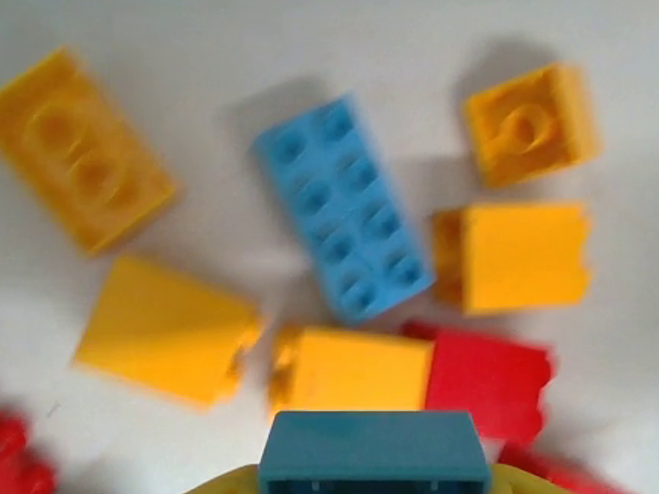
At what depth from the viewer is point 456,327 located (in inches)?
8.02

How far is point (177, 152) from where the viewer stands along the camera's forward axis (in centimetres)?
19.0

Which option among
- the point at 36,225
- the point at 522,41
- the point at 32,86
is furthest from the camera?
the point at 522,41

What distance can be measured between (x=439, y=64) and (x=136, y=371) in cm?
13.8

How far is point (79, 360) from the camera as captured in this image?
0.16 m

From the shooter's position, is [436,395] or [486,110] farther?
[486,110]

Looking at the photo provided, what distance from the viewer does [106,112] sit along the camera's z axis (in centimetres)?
16.7

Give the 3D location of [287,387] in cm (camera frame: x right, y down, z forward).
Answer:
(-1.2, 4.0, 16.9)

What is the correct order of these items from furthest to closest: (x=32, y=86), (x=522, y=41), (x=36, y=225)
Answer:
(x=522, y=41) → (x=36, y=225) → (x=32, y=86)

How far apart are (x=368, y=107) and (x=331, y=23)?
0.03 meters

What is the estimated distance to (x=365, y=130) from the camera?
180 mm

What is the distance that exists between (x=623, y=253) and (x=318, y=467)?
179 mm

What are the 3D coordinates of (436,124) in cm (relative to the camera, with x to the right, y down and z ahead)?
(3.7, -4.2, 20.4)

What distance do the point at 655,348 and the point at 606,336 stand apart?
0.02m

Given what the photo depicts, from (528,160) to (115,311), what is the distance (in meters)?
0.13

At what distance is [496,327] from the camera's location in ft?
0.68

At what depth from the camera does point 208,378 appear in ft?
0.53

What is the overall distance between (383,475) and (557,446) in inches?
6.33

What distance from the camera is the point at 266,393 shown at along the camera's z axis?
0.19 m

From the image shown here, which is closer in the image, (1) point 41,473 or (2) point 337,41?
(1) point 41,473

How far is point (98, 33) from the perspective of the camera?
0.614 feet

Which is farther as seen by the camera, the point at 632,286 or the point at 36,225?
the point at 632,286

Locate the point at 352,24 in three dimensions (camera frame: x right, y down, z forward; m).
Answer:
(0.008, -0.073, 0.199)
